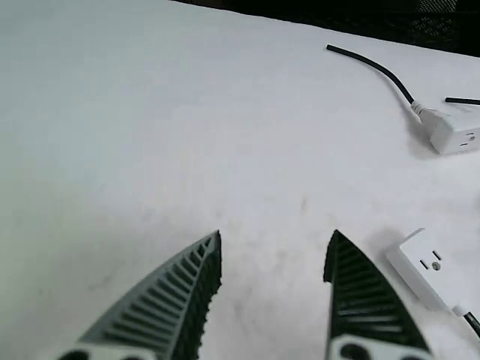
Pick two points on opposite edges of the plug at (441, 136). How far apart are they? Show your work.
True size ≈ 2.8 cm
Edge pixels: (437, 151), (448, 115)
Size in the image = √((448 − 437)² + (151 − 115)²) = 38 px
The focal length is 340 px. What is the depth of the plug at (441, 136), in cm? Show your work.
Depth = focal length × true size / size in the image = 340 × 2.8 / 38 = 25.1 cm
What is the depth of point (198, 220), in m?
0.232
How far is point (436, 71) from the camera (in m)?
0.318
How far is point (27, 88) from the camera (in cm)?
29.2
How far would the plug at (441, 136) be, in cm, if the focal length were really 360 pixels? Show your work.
Depth = focal length × true size / size in the image = 360 × 2.8 / 38 = 26.5 cm
